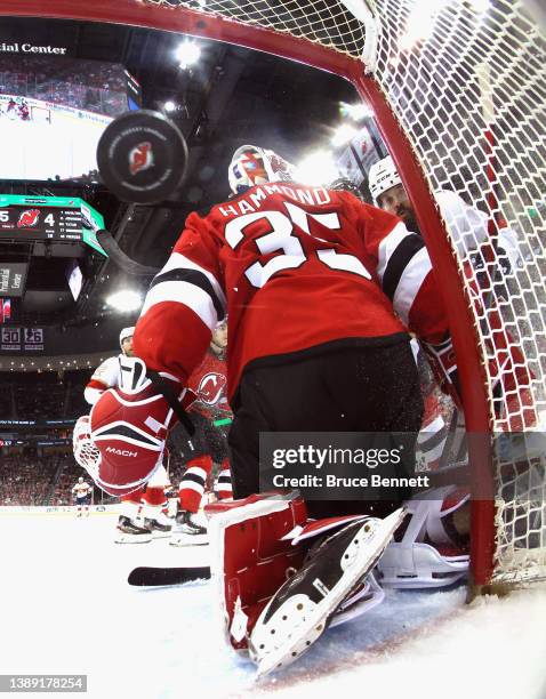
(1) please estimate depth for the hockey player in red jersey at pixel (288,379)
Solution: 7.2 ft
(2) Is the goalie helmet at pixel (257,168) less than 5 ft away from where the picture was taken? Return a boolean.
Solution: False
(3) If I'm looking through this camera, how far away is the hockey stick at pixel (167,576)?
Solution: 9.1 ft
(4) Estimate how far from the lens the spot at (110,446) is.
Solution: 7.9 ft
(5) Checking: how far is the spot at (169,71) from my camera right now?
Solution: 9.2 ft
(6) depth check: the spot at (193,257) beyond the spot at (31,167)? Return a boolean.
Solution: False
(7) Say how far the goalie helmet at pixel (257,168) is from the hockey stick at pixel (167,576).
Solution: 4.7 ft
